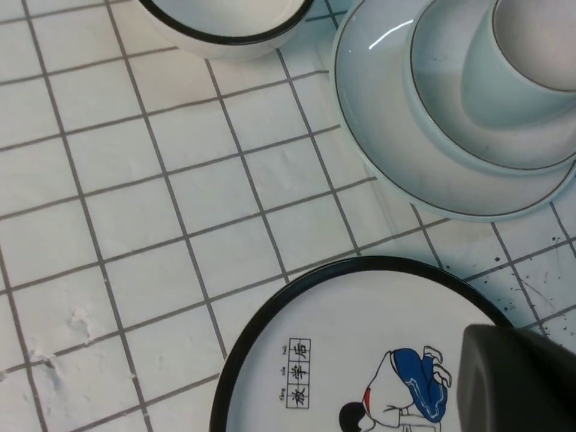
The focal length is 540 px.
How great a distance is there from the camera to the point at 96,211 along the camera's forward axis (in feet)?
1.016

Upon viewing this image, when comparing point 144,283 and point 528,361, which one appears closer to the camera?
point 528,361

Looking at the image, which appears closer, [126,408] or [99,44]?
[126,408]

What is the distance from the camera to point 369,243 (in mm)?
332

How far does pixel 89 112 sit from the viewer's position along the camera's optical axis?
0.326 metres

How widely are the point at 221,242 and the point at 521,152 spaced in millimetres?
201

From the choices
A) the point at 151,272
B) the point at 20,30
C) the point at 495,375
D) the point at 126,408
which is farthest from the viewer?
the point at 20,30

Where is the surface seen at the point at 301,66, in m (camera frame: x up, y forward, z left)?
(0.099, 0.361, -0.009)

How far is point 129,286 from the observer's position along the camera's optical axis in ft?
0.986

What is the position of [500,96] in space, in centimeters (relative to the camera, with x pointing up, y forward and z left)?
(6.8, 31.0, -12.2)

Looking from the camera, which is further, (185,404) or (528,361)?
(185,404)

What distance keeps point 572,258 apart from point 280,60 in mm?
233

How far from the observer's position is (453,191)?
342 mm

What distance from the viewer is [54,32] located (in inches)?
13.25

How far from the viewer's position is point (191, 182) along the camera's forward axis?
1.064 feet

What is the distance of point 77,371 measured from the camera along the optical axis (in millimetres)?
283

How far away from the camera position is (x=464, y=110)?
0.357 meters

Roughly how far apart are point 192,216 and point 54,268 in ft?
0.259

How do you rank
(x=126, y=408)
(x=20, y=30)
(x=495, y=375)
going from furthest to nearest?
1. (x=20, y=30)
2. (x=126, y=408)
3. (x=495, y=375)

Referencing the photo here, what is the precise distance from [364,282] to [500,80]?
13.6 cm

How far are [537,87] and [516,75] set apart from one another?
0.012 metres

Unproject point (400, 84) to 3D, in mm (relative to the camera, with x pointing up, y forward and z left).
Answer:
(88, 363, -75)

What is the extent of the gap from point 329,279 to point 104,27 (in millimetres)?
210
